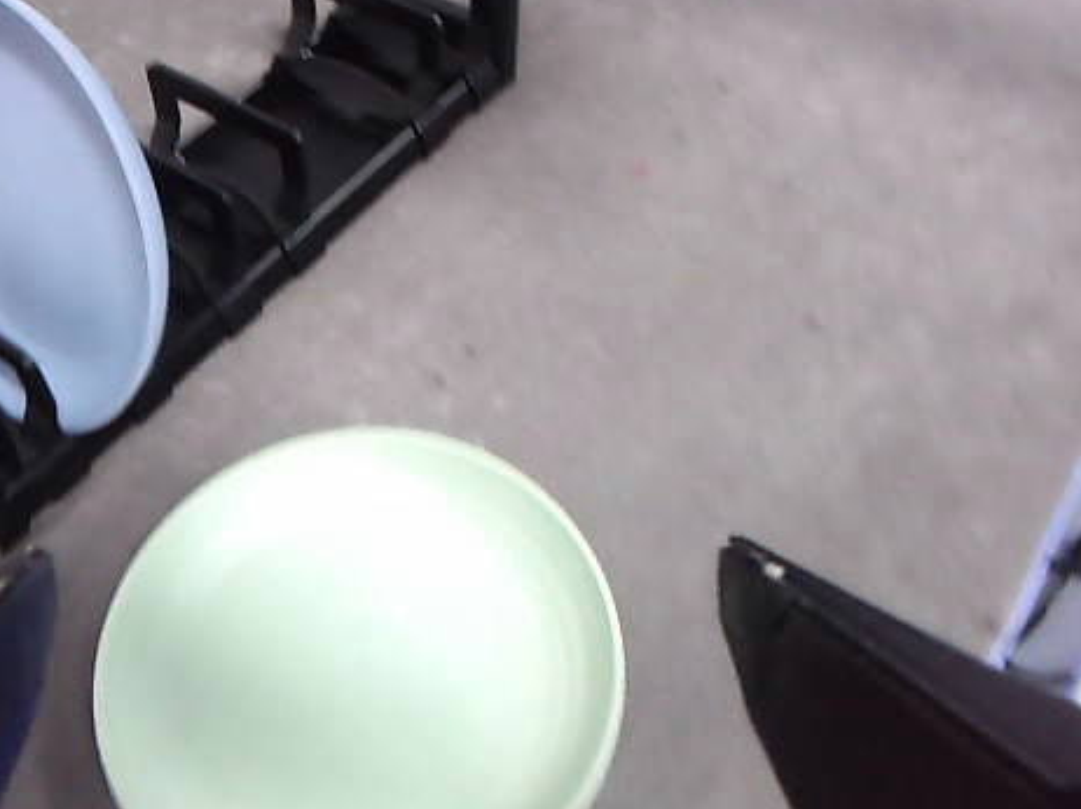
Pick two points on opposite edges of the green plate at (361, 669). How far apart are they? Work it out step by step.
Physical size ≈ 20.0 cm
Edge pixels: (94, 674), (623, 674)
Apparent size = 623 - 94 = 529 px
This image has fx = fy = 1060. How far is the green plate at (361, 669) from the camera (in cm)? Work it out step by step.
Distance = focal length · physical size / apparent size = 1060 · 20.0 / 529 = 40.1 cm
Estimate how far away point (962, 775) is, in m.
0.087
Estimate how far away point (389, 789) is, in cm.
39.0
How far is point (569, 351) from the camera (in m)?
0.512
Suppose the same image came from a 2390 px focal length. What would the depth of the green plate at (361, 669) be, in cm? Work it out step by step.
Distance = focal length · physical size / apparent size = 2390 · 20.0 / 529 = 90.4 cm
